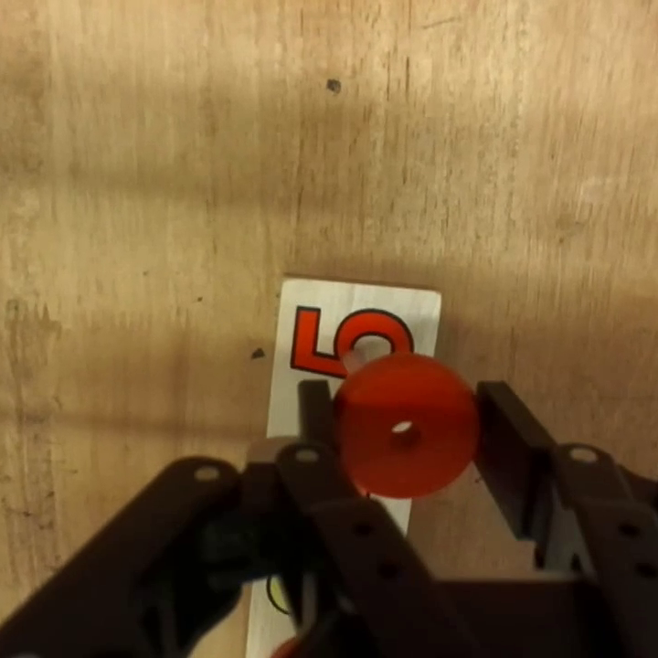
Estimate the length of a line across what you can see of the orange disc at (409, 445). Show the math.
Real span ≈ 3.5 cm
Opposite edges: (399, 353), (415, 496)
Span in the image = √((415 − 399)² + (496 − 353)²) = 144 px
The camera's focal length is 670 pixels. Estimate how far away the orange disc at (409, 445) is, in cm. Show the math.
Distance = focal length × real span / span in the image = 670 × 3.5 / 144 = 16.3 cm
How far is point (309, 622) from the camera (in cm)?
10.5
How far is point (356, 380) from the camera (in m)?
0.164
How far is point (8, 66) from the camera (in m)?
0.211
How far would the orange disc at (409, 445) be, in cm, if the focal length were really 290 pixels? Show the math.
Distance = focal length × real span / span in the image = 290 × 3.5 / 144 = 7.0 cm
